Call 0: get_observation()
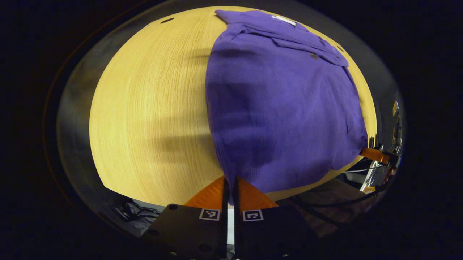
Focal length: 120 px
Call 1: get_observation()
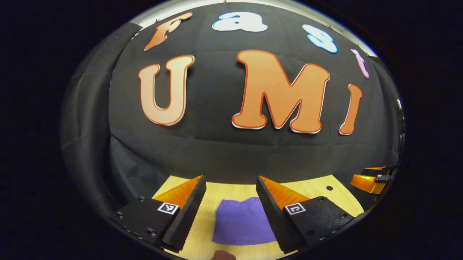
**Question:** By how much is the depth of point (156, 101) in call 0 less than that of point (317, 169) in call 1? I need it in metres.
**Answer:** 0.359 m

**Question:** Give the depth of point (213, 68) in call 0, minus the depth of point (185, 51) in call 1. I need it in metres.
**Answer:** -0.179 m

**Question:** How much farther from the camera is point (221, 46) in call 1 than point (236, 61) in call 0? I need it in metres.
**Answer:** 0.172 m

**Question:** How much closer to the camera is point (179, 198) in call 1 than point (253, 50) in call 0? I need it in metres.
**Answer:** 0.056 m

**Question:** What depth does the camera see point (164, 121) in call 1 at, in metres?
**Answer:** 0.421 m

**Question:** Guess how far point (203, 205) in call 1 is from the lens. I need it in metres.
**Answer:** 0.424 m

